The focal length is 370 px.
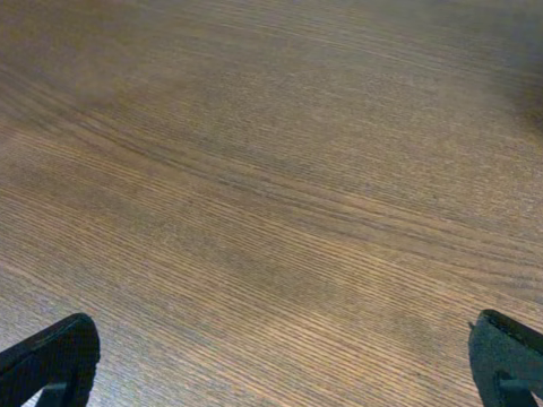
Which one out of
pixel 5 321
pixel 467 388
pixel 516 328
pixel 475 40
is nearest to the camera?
pixel 516 328

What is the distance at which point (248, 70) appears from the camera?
1.058 ft

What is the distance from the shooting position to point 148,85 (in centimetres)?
32.6

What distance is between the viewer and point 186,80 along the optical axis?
1.062 ft

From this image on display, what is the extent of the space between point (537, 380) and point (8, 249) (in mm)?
294

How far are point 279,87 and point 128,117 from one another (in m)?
0.127

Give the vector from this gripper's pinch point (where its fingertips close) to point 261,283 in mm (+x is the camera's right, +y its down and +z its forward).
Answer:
(-10, 14, 127)

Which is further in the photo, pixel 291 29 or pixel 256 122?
pixel 291 29

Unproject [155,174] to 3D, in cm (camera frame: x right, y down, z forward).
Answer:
(-8.4, -2.1, 27.4)

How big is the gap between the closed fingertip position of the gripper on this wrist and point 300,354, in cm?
11.5

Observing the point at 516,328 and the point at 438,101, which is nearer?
the point at 516,328

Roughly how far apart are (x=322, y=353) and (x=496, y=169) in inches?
6.75

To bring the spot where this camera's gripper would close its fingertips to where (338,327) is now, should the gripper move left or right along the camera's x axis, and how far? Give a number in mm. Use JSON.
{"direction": "right", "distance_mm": 33}

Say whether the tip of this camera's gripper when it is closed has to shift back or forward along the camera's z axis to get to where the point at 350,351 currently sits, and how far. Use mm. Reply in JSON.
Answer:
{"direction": "forward", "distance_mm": 101}

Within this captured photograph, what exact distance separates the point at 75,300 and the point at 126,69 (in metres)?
0.212

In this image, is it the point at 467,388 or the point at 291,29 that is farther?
the point at 291,29

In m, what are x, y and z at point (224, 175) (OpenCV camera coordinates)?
(-0.033, -0.020, 0.266)

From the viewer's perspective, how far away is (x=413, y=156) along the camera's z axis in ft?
0.841

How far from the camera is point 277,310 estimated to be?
21.2cm

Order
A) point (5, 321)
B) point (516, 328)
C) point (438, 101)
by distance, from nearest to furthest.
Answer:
1. point (516, 328)
2. point (5, 321)
3. point (438, 101)

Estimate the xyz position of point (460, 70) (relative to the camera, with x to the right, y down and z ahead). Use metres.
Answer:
(0.158, -0.111, 0.295)

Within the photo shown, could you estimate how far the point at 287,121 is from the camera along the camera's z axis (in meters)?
0.287

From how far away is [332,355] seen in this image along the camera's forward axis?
7.72 inches

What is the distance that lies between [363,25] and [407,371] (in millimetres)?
297

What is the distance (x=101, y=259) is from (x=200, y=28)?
0.793 feet

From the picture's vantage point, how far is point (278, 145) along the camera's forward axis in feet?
0.902

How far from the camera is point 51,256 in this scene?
24.8cm
